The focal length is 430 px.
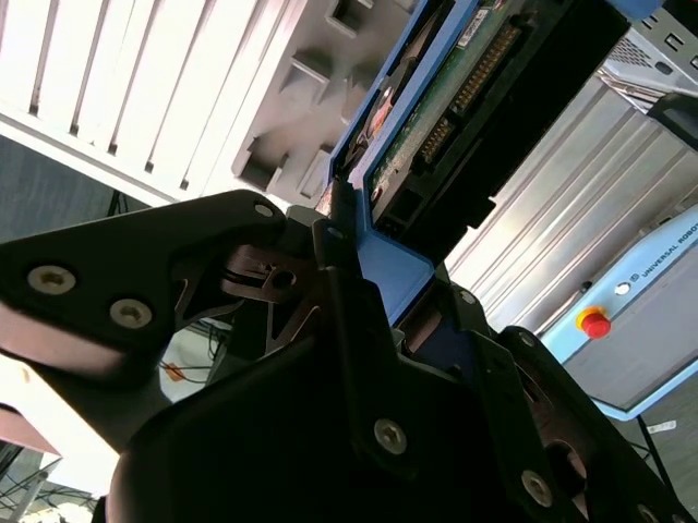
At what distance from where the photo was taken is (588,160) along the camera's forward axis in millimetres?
451

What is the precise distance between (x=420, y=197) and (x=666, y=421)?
7.841ft

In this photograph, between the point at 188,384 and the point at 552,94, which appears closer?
the point at 552,94

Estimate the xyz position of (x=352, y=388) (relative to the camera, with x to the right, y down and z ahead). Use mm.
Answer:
(1, 21, 71)

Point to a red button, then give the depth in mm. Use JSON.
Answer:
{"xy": [593, 321], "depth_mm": 488}

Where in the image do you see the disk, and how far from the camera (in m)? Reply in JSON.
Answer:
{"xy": [437, 110], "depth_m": 0.123}

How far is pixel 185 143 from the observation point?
1.465 feet

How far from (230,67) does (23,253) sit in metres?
0.389

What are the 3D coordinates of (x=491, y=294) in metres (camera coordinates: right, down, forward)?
(0.180, 0.045, 0.541)

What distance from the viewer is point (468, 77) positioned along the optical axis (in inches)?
4.51

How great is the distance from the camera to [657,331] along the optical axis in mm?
536

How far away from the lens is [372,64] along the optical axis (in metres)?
0.399

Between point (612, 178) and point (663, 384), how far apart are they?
326 millimetres

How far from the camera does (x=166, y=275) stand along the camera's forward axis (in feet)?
0.258

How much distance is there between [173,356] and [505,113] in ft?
5.205

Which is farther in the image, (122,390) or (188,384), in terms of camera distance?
(188,384)

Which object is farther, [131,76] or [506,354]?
[131,76]

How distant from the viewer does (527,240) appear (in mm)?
501

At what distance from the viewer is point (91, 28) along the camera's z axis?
0.391m
